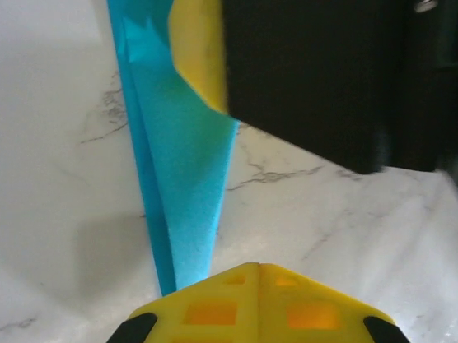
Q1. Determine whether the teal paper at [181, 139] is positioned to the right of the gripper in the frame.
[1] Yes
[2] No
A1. 2

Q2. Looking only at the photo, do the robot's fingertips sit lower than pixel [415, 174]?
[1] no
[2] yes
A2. 2

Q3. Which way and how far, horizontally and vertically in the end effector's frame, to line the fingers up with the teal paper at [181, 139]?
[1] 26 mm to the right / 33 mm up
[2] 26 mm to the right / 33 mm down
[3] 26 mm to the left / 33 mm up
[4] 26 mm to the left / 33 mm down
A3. 3

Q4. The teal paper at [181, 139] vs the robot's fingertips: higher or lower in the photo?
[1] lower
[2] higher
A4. 2

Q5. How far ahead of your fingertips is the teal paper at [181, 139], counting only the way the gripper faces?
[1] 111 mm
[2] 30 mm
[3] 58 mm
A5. 2

